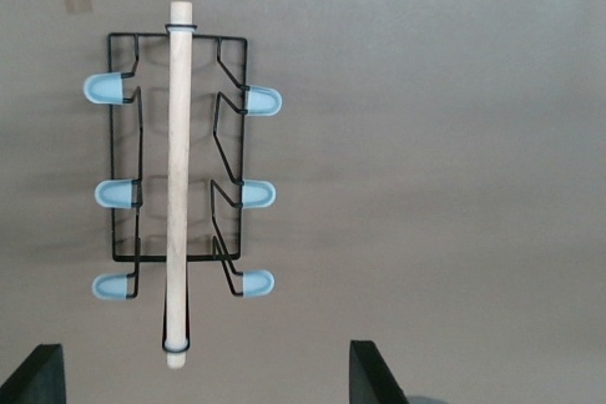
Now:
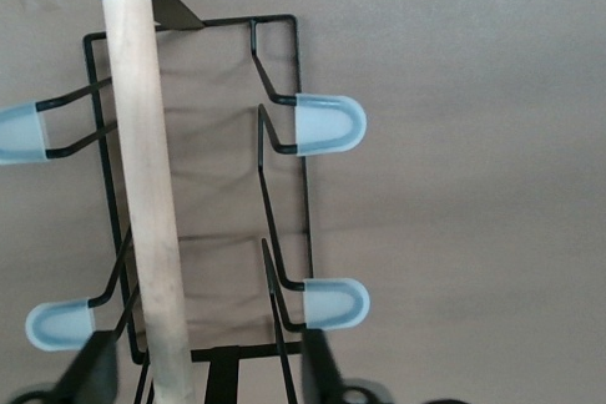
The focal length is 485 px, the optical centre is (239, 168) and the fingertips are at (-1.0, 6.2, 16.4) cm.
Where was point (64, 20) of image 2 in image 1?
[91, 20]
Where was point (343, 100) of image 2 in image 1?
[272, 91]
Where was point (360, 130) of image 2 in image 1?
[278, 104]
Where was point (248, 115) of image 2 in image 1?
[210, 98]
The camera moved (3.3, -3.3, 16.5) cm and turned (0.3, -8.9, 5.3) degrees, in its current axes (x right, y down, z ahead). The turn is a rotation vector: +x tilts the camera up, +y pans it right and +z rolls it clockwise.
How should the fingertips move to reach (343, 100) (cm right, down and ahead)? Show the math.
Same point in image 1: (272, 91)
Lens distortion: small, but the point shifts too little to triangulate reliably
Depth by eye ~ 16.0 cm
Right of the camera = (x - centre x) * depth / focal length = (343 - 239) * 16.0 / 485 = 3.4 cm
Down from the camera = (y - centre y) * depth / focal length = (100 - 168) * 16.0 / 485 = -2.2 cm
Offset = (right, down, depth) - fingertips = (3.4, -2.2, 16.0) - (-1.0, 6.2, 16.4) = (4.4, -8.4, -0.4) cm
Between the fingers? no
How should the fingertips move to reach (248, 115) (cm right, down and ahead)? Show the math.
Same point in image 1: (210, 98)
Lens distortion: small
Corrected for the turn = (210, 98) rotated by (-0.3, 8.9, -5.3) degrees = (279, 100)
Parallax in x = 279 - 248 = 31 px
Pixels from centre = 279 - 239 = 40 px
Depth = (focal length * move right - pixels from centre * move ahead) / parallax = (485 * 3.3 - 40 * 16.5) / 31 = (1600.5 - 660) / 31 = 940.5 / 31 = 30.3 cm
Right of the camera = (x - centre x) * depth / focal length = (248 - 239) * 30.3 / 485 = 0.6 cm
Down from the camera = (y - centre y) * depth / focal length = (115 - 168) * 30.3 / 485 = -3.3 cm
Offset = (right, down, depth) - fingertips = (0.6, -3.3, 30.3) - (-1.0, 6.2, 16.4) = (1.6, -9.5, 13.9) cm
Between the fingers? no
